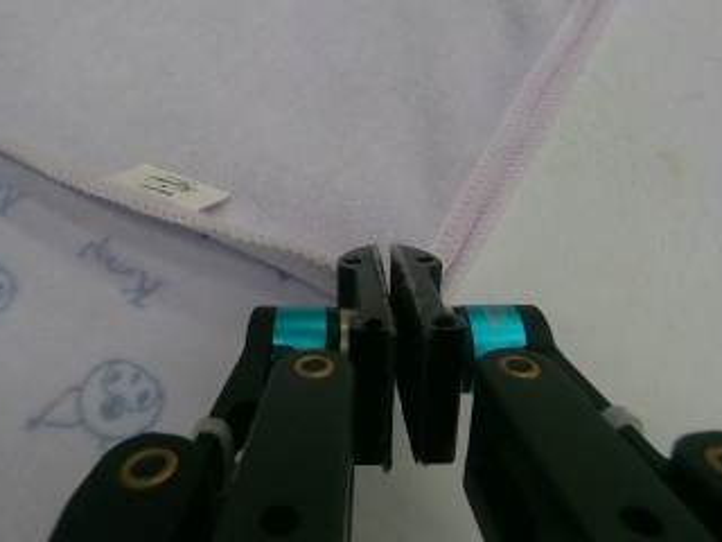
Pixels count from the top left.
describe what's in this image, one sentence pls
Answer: A black gripper with teal accents is at the corner of a folded pale purple cloth with a small tag and blue printed drawings, on a whitish surface.
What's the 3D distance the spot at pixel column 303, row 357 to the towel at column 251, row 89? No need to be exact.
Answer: Roughly 12 cm
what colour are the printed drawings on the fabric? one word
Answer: Blue
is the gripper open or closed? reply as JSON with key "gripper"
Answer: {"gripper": "closed"}
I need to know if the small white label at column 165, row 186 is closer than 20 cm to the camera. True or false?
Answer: True
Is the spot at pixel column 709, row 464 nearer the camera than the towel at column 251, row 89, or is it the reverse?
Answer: The spot at pixel column 709, row 464
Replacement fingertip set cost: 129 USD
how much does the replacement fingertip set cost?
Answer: The replacement fingertip set costs 129 USD.
